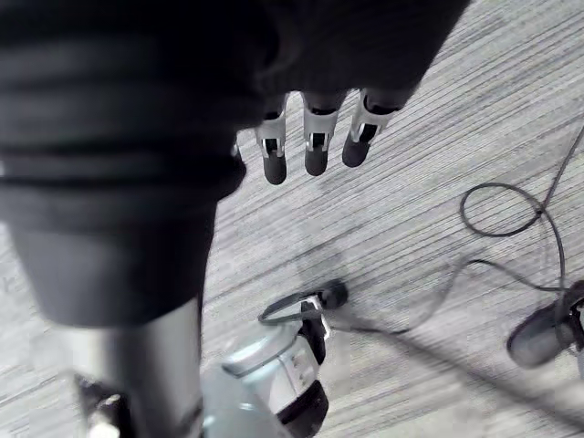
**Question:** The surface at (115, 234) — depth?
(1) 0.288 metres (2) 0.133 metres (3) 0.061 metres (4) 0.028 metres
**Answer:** 3

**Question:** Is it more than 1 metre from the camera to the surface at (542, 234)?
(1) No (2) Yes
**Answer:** 1

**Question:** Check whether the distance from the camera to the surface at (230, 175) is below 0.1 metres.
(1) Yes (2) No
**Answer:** 1

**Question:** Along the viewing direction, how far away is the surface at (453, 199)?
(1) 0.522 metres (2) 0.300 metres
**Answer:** 1

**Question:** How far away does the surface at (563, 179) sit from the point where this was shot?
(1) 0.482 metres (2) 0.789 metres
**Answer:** 1

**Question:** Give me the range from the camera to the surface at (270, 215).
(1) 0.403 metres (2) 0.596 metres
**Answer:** 2

